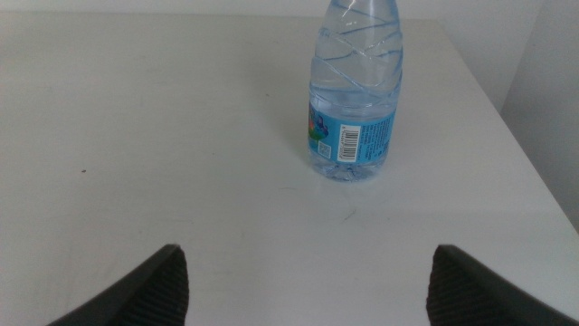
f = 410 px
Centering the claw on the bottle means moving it 3 centimetres to the right and 4 centimetres up.
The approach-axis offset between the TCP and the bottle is 16 centimetres.
